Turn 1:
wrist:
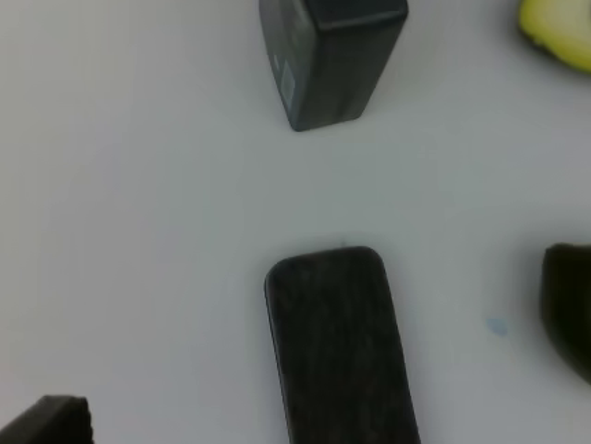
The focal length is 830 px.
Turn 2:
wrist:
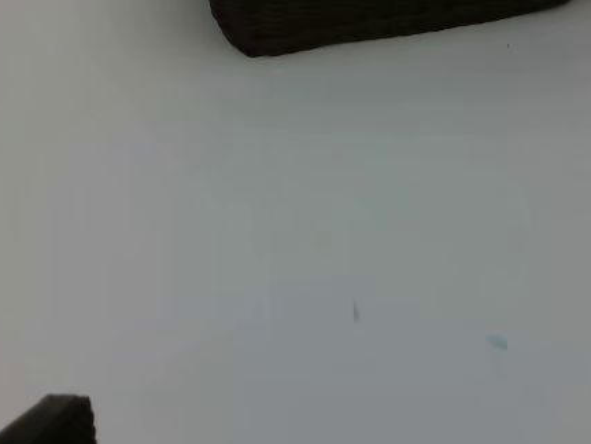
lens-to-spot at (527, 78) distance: 52.9 centimetres
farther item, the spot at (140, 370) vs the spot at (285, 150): the spot at (285, 150)
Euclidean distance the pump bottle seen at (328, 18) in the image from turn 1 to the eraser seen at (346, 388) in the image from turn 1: 14.9 centimetres
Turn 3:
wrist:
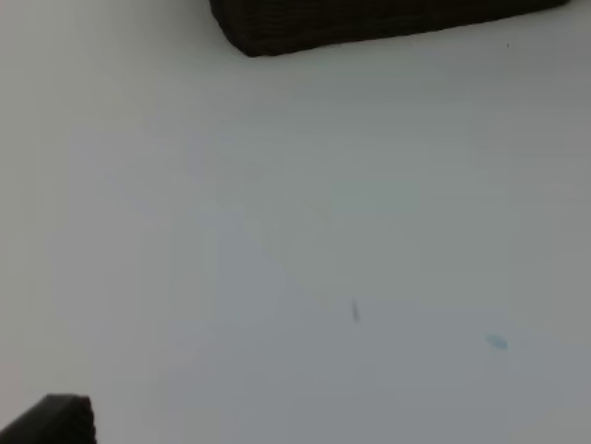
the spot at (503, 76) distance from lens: 53.0 centimetres
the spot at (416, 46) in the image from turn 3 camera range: 54.8 centimetres
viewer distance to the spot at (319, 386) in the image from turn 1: 33.6 centimetres
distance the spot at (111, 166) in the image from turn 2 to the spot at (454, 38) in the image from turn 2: 23.8 centimetres
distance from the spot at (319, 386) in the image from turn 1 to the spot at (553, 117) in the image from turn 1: 17.1 centimetres
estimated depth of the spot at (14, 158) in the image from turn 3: 50.1 centimetres
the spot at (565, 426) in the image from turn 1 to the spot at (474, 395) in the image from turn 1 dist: 4.2 centimetres
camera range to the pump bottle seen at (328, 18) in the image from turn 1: 26.9 centimetres
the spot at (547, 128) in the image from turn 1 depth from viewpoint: 38.9 centimetres
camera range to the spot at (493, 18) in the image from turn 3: 55.6 centimetres
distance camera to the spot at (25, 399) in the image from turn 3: 41.3 centimetres
